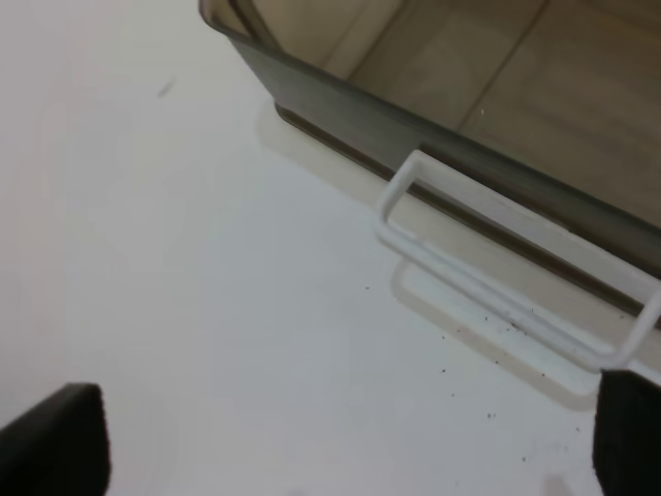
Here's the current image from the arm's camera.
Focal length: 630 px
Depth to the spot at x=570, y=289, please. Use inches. 10.3 in
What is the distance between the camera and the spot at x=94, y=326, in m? 0.316 m
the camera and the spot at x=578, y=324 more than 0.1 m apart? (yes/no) Yes
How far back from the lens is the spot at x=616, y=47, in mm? 284 mm
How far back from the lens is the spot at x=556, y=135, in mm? 281 mm
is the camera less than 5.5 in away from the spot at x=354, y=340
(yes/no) No
